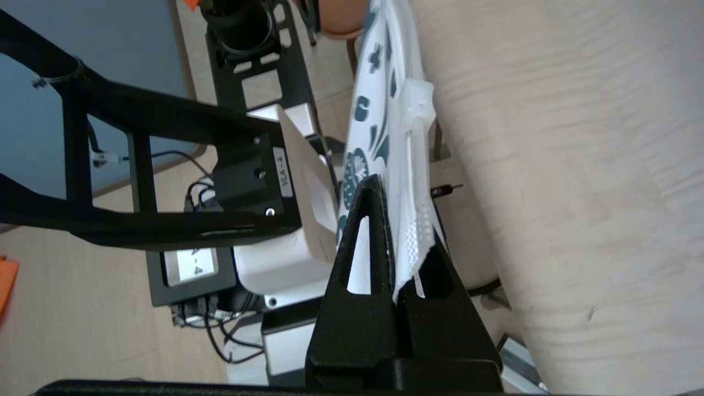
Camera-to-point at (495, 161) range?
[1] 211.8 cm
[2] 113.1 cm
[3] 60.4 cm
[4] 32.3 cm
[4]
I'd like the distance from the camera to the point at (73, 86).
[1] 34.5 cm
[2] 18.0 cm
[2]
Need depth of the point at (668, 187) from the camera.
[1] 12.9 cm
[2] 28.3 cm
[2]
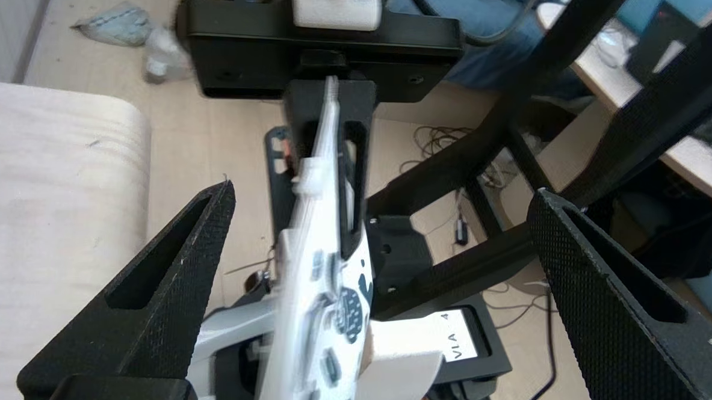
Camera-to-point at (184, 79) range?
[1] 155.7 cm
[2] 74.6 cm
[1]
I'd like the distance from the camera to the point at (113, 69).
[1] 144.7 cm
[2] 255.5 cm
[1]
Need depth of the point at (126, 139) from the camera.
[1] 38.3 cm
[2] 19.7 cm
[1]
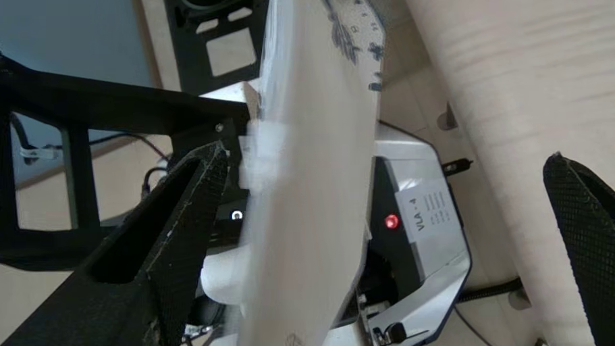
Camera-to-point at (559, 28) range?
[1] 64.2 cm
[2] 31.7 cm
[2]
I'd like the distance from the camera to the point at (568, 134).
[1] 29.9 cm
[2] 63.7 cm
[1]
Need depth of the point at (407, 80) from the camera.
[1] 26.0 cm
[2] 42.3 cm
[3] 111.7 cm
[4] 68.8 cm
[3]
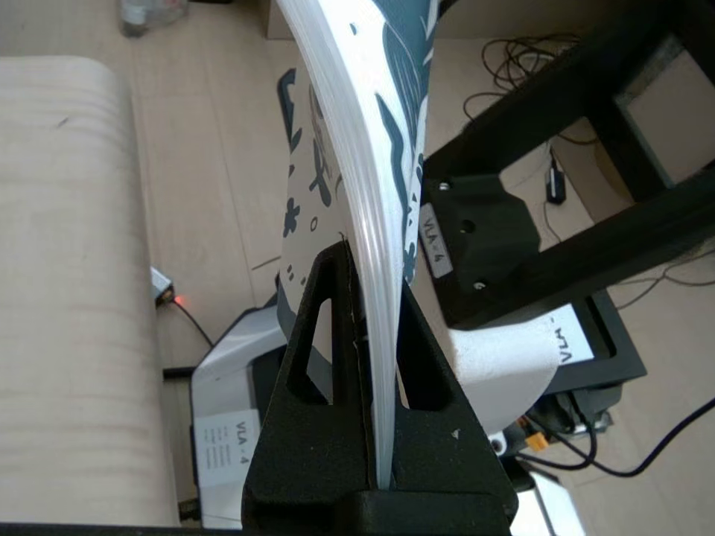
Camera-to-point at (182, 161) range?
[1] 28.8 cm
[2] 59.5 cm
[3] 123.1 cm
[3]
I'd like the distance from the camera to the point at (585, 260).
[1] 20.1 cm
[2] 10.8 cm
[1]
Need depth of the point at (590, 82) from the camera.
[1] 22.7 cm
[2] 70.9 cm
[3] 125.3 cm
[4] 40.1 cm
[1]
